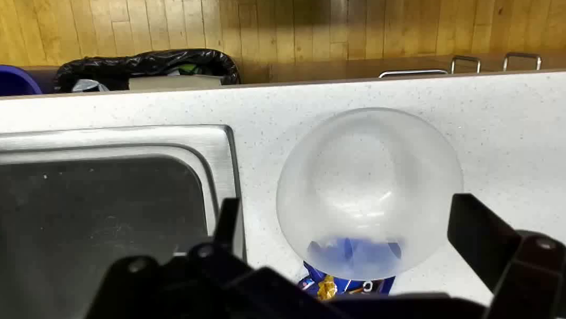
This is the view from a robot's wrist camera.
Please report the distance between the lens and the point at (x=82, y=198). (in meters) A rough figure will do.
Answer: 0.53 m.
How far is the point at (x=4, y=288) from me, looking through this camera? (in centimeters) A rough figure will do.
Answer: 54 cm.
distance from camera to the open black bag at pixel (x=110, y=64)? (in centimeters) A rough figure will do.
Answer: 79 cm.
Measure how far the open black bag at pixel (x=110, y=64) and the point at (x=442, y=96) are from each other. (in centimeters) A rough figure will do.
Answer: 64 cm.
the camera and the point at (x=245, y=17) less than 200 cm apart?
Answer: Yes.
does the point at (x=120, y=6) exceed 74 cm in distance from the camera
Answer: Yes.
